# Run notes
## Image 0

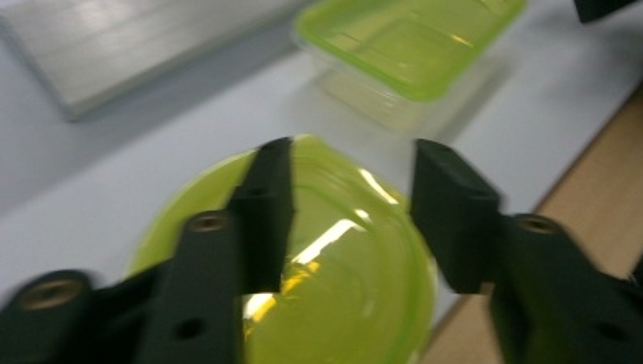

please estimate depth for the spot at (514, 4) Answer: approximately 24.3 cm
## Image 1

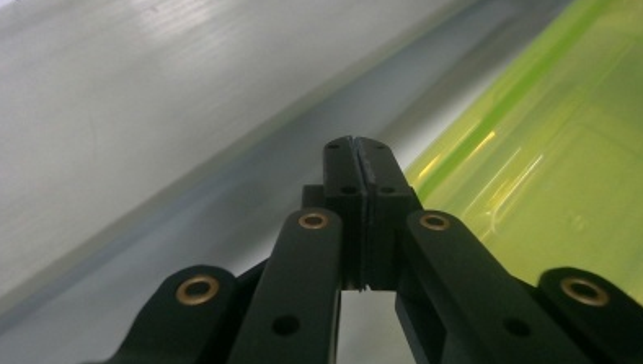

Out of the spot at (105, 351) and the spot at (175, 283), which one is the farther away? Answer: the spot at (105, 351)
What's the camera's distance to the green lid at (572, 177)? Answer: approximately 14.9 cm
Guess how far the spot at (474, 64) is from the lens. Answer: approximately 17.8 cm
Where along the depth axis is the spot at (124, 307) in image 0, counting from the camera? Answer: approximately 6.8 cm
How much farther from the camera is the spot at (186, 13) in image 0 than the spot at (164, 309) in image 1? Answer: 23.4 cm
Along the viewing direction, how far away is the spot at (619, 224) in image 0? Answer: approximately 20.6 cm
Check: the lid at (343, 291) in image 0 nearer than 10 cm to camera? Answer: no
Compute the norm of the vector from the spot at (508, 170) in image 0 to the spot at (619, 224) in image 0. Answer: approximately 6.8 cm
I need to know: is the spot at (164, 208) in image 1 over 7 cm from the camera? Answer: yes
